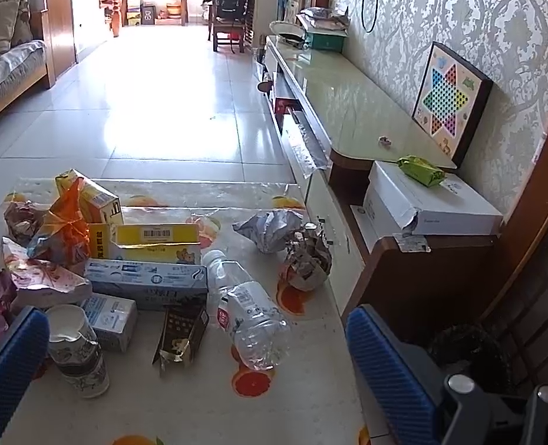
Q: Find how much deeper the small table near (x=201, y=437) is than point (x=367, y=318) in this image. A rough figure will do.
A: About 20 cm
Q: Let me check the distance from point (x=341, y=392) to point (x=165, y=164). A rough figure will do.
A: About 133 cm
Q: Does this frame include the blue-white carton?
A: Yes
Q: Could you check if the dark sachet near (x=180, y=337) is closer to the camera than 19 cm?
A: No
